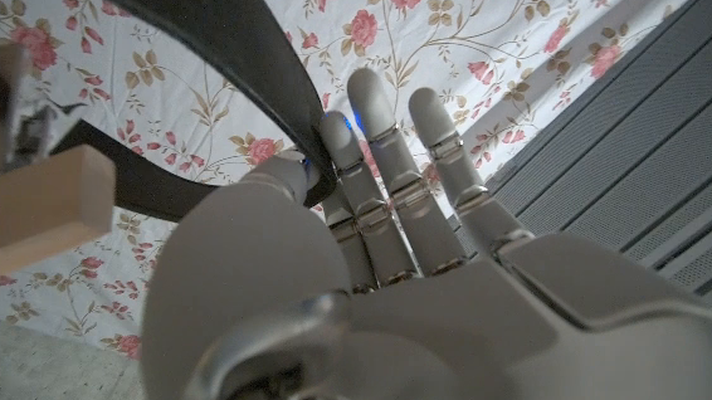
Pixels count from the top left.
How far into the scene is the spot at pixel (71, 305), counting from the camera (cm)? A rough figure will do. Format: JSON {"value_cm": 59}
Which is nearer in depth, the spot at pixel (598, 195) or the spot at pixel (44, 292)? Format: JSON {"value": "spot at pixel (44, 292)"}
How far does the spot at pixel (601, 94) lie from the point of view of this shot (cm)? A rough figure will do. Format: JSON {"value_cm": 115}
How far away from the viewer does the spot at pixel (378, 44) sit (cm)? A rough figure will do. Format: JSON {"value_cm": 48}
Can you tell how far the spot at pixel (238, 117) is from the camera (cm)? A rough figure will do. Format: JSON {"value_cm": 50}
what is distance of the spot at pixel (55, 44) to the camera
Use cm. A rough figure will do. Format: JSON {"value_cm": 42}
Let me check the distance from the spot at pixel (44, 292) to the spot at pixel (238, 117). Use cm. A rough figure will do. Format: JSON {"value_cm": 58}
